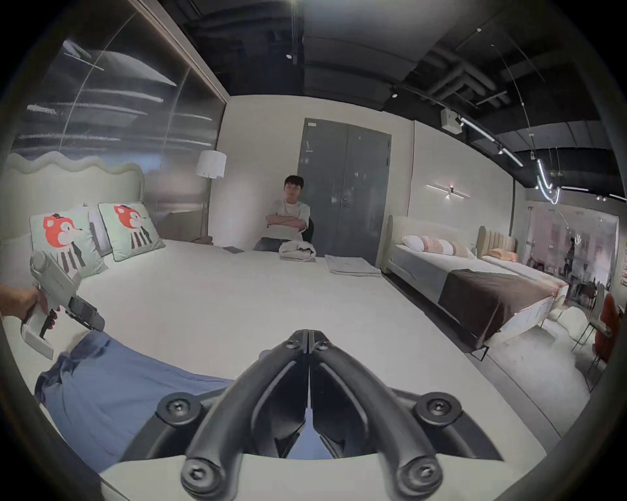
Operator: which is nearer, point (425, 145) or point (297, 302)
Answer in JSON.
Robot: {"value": "point (297, 302)"}
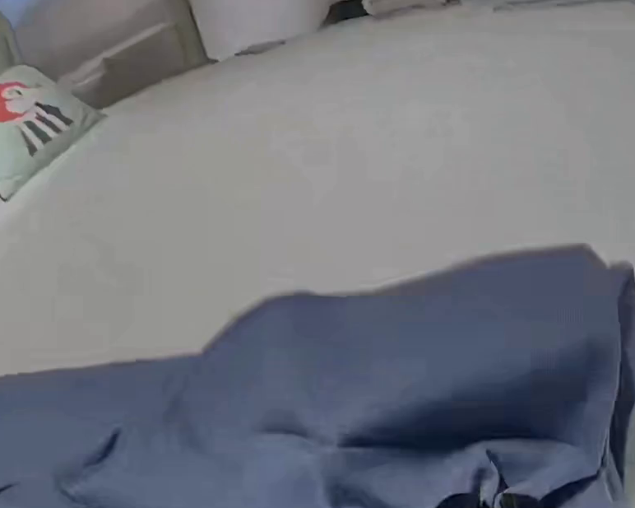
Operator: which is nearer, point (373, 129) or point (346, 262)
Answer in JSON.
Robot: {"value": "point (346, 262)"}
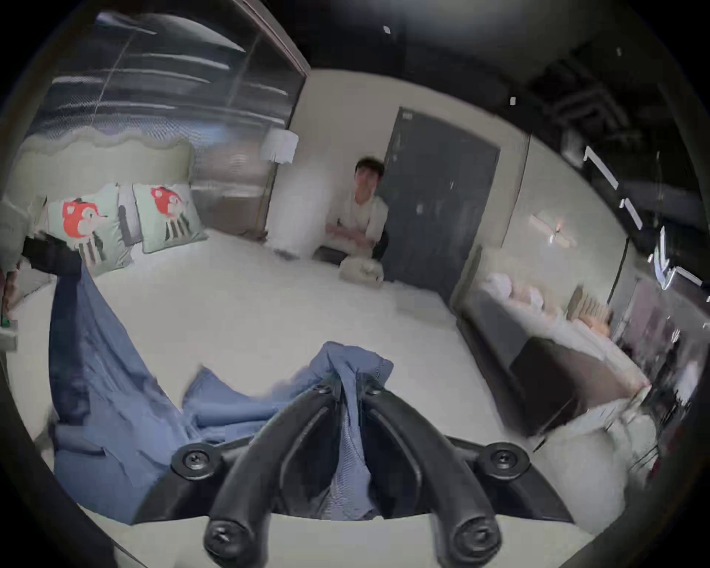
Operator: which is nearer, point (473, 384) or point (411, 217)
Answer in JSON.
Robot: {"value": "point (473, 384)"}
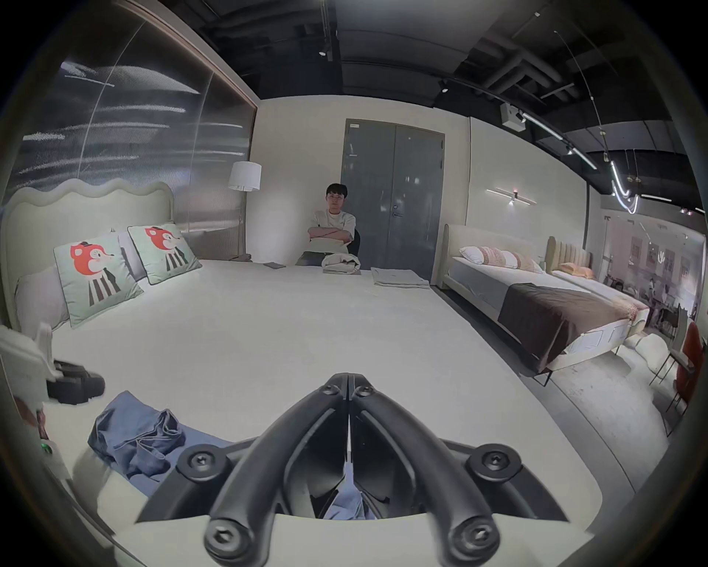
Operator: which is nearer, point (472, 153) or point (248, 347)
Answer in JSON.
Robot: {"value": "point (248, 347)"}
